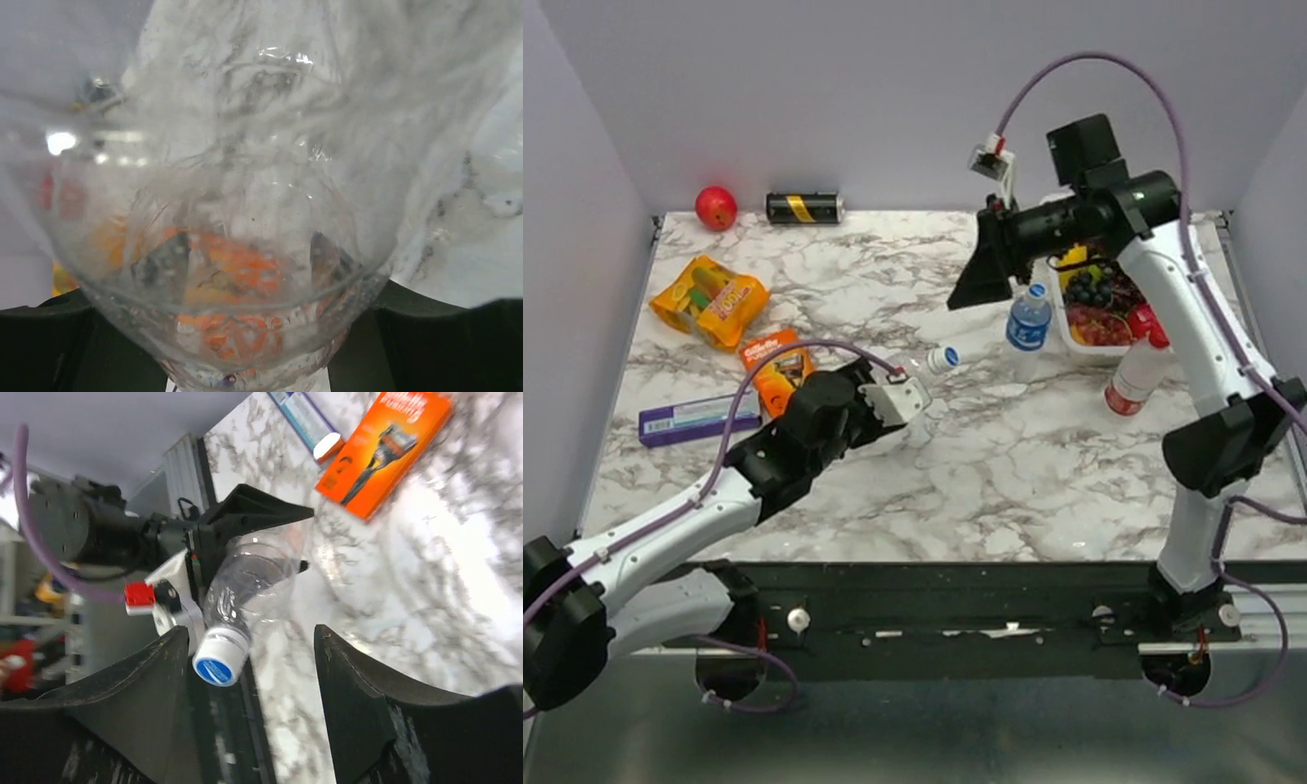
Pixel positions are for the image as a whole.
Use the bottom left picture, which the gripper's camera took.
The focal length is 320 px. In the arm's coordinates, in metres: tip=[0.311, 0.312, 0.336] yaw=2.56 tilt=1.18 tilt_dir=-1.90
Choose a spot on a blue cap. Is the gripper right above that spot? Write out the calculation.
Blue cap: at (217, 664)
Going straight down, the gripper lands at: (391, 652)
Offset right in the picture ≈ -0.051 m
Offset up in the picture ≈ -0.013 m
Picture right, in the arm's axes = (cos(yaw), sin(yaw)) = (cos(2.56), sin(2.56)) = (-0.836, 0.549)
Picture up, in the arm's axes = (-sin(yaw), cos(yaw)) = (-0.549, -0.836)
Move = offset right * picture right + offset up * picture up = -0.051 * (-0.836, 0.549) + (-0.013) * (-0.549, -0.836) = (0.050, -0.017) m
New position = tip + move = (0.311, 0.312) + (0.050, -0.017) = (0.361, 0.295) m
Distance to move = sqrt(0.050^2 + (-0.017)^2) = 0.053 m
Lined up (within 0.02 m)? 0.053 >= 0.02, so no
